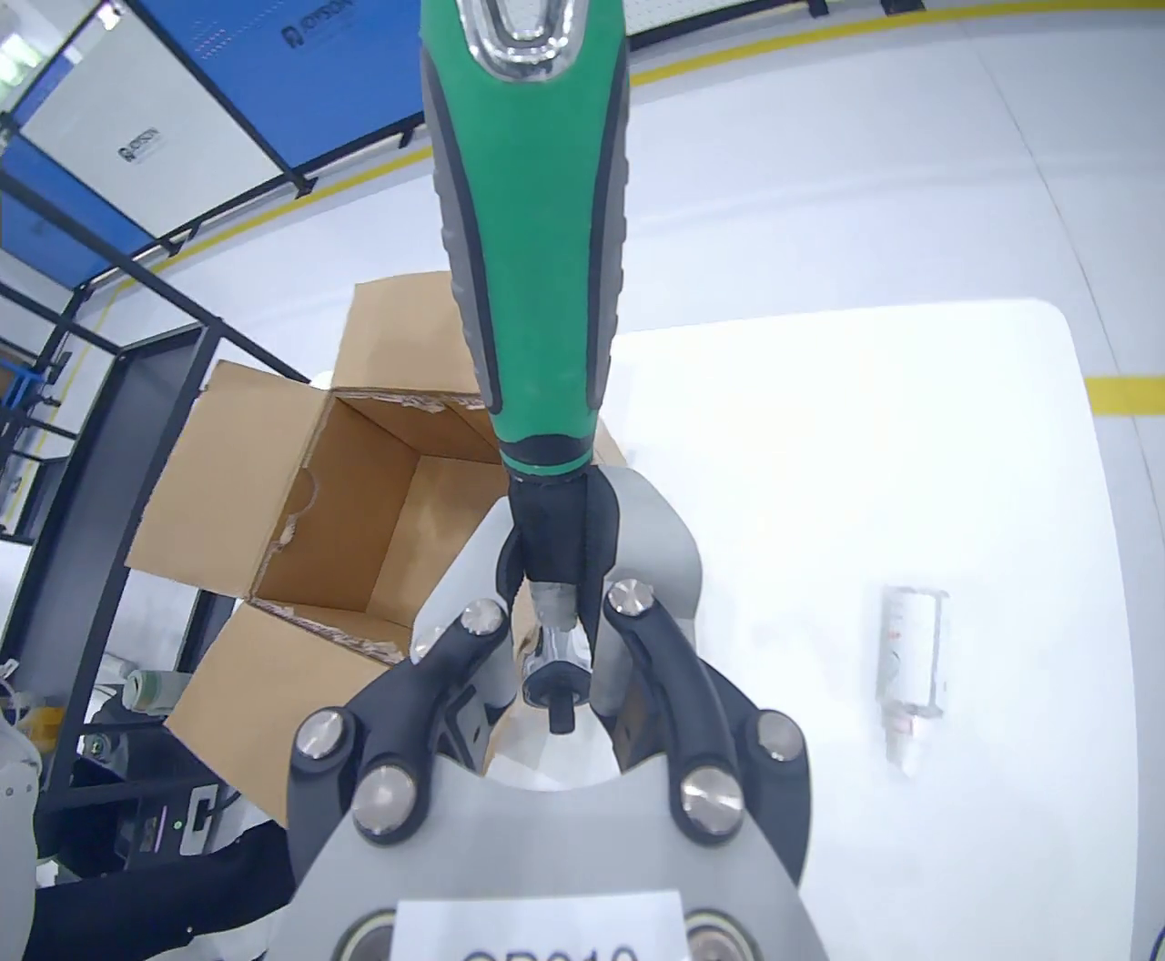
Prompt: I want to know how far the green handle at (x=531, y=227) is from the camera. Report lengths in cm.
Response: The distance from the camera to the green handle at (x=531, y=227) is 6.0cm.

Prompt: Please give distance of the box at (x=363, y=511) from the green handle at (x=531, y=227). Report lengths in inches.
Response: Straight-line distance, the box at (x=363, y=511) to the green handle at (x=531, y=227): 20.1in.

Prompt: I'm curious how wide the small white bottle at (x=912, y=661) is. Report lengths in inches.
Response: Edge to edge, the small white bottle at (x=912, y=661) spans 1.9in.

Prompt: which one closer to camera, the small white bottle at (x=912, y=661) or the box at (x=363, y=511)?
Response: Between the small white bottle at (x=912, y=661) and the box at (x=363, y=511), the one more in the foreground is the small white bottle.

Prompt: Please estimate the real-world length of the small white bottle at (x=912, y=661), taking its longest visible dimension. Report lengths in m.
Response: The longest side of the small white bottle at (x=912, y=661) is approximately 0.140m.

